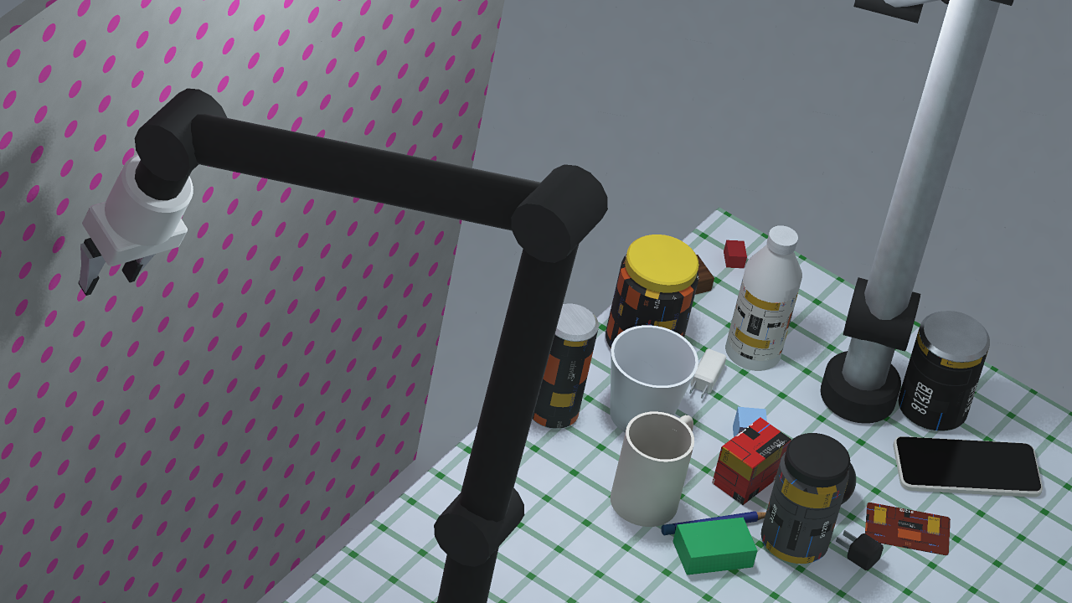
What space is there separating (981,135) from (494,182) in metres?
2.154

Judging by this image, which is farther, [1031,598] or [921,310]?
[921,310]

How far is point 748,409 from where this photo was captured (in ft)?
14.416

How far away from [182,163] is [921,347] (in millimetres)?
889

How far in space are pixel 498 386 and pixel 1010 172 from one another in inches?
79.55

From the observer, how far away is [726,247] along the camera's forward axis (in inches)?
180.70

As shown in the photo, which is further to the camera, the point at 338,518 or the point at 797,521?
the point at 338,518

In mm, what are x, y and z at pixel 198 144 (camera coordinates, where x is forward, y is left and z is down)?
(3887, 304, -142)

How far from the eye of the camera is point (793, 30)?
19.338 ft

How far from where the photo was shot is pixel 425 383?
5092 millimetres

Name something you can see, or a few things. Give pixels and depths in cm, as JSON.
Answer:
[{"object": "block", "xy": [734, 254], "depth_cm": 457.9}]

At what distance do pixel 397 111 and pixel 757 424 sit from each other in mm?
560

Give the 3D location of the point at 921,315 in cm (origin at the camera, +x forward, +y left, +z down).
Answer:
(551.8, -49.4, 1.8)

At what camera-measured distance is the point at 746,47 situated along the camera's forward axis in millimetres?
5853

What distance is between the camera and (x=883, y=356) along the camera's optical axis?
4.400m

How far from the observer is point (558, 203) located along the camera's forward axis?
369.3 centimetres

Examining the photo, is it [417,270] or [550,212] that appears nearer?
[550,212]

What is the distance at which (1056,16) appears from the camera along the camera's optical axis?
6.006 meters
